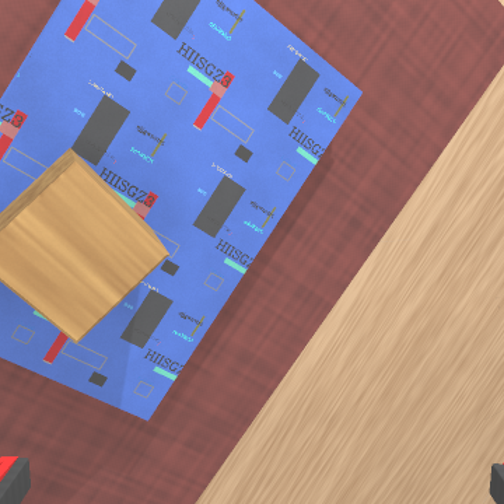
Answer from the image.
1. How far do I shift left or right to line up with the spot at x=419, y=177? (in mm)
96 millimeters right
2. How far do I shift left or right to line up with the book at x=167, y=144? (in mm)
44 millimeters left
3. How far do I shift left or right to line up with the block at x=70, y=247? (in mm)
73 millimeters left
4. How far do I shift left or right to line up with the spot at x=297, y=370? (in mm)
23 millimeters right
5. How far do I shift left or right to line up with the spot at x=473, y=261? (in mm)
141 millimeters right
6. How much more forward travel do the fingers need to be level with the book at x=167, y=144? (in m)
0.201 meters
